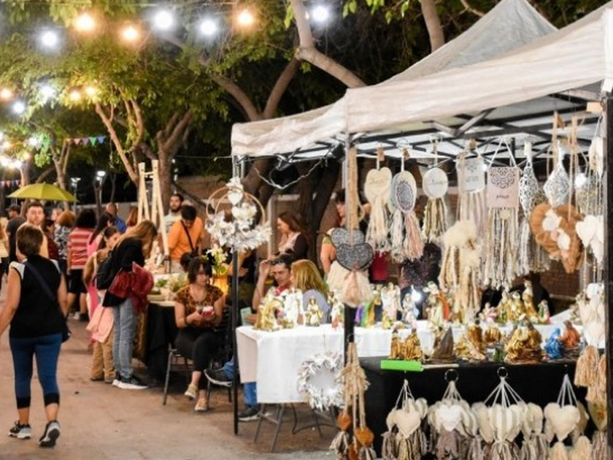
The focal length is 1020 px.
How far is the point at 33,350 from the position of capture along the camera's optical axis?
8.09 meters

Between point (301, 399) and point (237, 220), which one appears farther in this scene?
point (237, 220)

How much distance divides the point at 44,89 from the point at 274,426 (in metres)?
13.4

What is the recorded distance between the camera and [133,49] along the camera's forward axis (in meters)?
18.1

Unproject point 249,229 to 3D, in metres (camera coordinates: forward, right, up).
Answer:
(9.44, -0.53, 0.00)

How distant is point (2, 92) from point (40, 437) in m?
17.3

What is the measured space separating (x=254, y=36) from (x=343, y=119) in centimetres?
995

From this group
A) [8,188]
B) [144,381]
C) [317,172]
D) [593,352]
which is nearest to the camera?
[593,352]

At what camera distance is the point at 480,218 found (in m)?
6.99

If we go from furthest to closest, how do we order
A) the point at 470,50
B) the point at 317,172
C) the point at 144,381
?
1. the point at 317,172
2. the point at 144,381
3. the point at 470,50

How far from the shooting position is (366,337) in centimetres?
804

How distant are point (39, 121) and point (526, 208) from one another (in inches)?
920

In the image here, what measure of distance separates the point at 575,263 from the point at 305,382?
266 centimetres

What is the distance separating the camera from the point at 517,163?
9.99m

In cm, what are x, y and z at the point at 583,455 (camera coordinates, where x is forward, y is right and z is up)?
(595, 160, -131)

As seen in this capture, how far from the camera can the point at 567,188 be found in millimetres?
5976

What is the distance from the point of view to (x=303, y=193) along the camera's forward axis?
73.6 ft

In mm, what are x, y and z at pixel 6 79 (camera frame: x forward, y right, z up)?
(20046, -5978, 2995)

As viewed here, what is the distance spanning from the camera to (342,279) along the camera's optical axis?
6727mm

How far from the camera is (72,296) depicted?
14797 mm

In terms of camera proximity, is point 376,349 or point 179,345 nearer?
point 376,349

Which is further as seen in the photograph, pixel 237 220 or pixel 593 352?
pixel 237 220

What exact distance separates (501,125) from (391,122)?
190cm
